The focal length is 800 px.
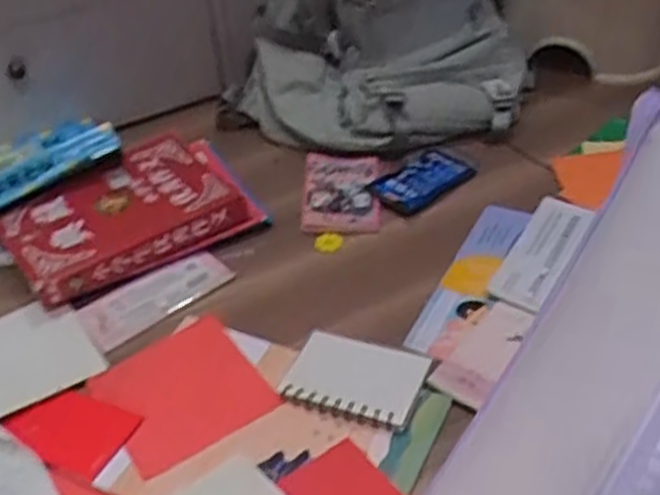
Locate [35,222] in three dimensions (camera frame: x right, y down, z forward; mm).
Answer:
(-345, -29, 934)

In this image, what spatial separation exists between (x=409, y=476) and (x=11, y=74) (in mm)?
751

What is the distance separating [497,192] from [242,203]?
33.8 centimetres

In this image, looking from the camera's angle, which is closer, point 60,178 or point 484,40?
point 60,178

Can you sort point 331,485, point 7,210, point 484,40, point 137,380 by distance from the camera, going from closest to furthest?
point 331,485, point 137,380, point 7,210, point 484,40

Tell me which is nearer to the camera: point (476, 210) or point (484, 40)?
point (476, 210)

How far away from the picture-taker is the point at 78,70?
125.0 centimetres

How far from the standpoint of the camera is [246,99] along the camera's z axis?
3.695 ft

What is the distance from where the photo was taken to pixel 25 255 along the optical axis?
0.899 metres

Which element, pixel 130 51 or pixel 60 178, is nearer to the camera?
pixel 60 178

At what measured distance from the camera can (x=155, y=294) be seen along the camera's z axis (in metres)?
0.902

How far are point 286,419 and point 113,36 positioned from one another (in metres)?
0.746

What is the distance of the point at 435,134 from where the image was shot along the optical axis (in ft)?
3.509

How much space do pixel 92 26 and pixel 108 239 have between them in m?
0.473

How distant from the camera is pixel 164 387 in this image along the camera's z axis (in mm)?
789

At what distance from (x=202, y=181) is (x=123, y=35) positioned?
37.5cm

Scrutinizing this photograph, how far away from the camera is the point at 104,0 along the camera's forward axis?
47.48 inches

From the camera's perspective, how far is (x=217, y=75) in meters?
1.223

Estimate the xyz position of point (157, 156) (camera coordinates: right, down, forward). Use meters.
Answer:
(-0.223, -0.118, 1.031)

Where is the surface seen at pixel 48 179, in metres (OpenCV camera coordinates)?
(-0.348, -0.084, 0.986)

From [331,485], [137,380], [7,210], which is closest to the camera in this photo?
[331,485]

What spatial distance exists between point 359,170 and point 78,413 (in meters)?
0.476

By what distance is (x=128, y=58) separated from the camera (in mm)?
1243
